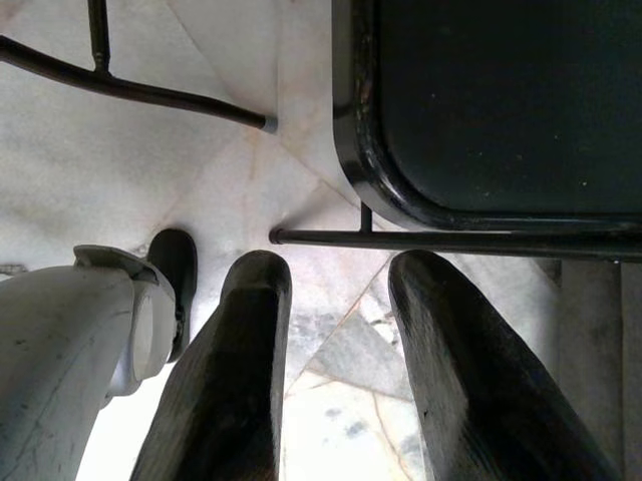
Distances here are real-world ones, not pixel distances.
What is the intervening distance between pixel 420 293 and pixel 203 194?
1.875 ft

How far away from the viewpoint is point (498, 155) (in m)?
0.230

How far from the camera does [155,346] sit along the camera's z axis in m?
0.353

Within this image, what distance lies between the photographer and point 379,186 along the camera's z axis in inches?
9.03

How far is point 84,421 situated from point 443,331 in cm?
17.6

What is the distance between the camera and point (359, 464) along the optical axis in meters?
0.678

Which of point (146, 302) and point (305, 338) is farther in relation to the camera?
point (305, 338)

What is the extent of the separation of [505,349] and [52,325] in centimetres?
19.1

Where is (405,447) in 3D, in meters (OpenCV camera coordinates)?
(0.144, 0.359, 0.688)

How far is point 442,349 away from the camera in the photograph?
0.227ft

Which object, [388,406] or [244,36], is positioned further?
[388,406]

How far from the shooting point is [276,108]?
61.4cm

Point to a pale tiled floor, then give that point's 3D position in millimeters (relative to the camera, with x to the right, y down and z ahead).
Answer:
[119,180], at (-294, -81, 593)

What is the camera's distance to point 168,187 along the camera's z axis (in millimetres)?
605

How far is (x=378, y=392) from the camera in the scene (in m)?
0.678

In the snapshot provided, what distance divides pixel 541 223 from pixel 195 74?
0.523 meters

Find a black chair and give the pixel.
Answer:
(491, 111)

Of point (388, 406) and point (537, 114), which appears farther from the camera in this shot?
point (388, 406)

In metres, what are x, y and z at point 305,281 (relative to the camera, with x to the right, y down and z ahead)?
(-0.025, 0.072, 0.649)
